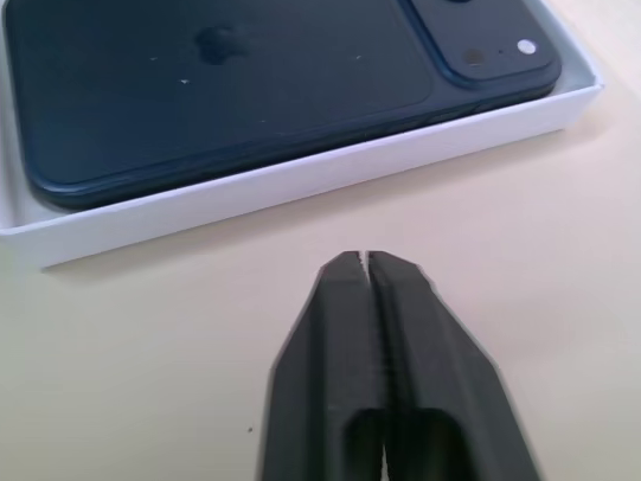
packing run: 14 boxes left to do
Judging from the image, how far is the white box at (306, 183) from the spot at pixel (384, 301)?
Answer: The distance is about 7.3 cm.
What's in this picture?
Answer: A dark blue phone lies face down in an open white box on a pale surface, with black gripper fingers reaching in from the bottom.
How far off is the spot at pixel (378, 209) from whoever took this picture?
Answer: Depth: 15.0 cm.
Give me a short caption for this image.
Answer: Dark phone in a white box
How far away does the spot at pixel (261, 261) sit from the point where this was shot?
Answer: About 13.8 cm.
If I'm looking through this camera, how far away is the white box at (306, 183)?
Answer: 14.1 cm from the camera.
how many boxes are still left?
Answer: 14 boxes
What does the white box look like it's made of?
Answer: It looks like cardboard.
